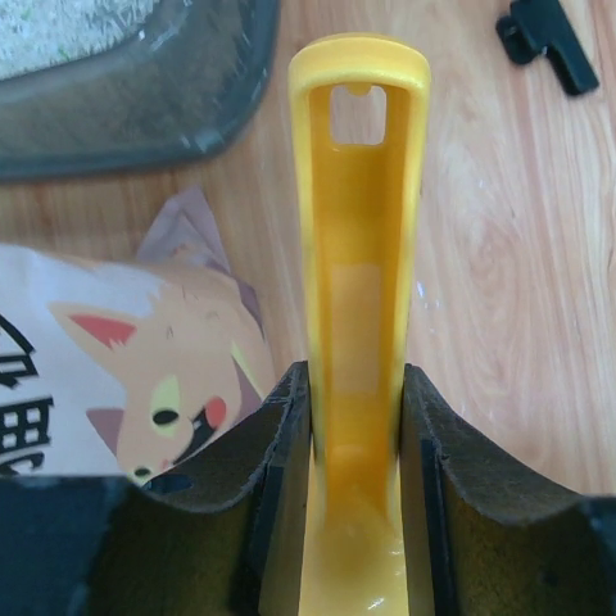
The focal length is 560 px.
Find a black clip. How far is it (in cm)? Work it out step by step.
Pixel: (535, 32)
Edges: (516, 64), (575, 34)
Size in the image = sqrt((575 - 516)^2 + (64 - 34)^2) = 66 px
True size: about 4.1 cm
Depth = focal length * true size / size in the image = 560 * 4.1 / 66 = 34.8 cm
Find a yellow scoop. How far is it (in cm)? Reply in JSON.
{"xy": [358, 180], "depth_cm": 10.1}
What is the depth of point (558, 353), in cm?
35.2
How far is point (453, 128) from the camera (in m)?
0.358
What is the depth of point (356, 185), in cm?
10.2
